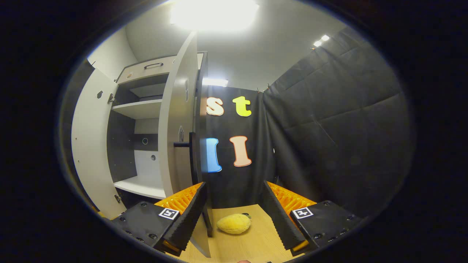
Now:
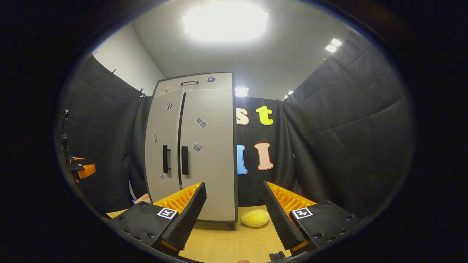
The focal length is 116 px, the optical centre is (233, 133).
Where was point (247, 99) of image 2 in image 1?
[223, 89]
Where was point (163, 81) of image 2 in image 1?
[130, 67]
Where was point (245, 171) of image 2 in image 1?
[219, 168]
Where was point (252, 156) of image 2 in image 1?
[227, 151]
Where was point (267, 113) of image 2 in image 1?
[245, 103]
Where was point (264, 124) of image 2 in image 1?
[241, 115]
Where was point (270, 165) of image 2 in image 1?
[248, 161]
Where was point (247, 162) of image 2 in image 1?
[221, 157]
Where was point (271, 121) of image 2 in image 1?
[249, 112]
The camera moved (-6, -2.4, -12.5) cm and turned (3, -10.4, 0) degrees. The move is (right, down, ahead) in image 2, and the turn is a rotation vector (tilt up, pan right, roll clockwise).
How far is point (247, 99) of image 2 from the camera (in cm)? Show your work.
Same point in image 1: (223, 89)
Lens distortion: too large to triangulate
Estimated depth ≈ 128.8 cm
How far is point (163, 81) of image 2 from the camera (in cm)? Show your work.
Same point in image 1: (130, 67)
Lens distortion: too large to triangulate
Estimated depth ≈ 64.2 cm
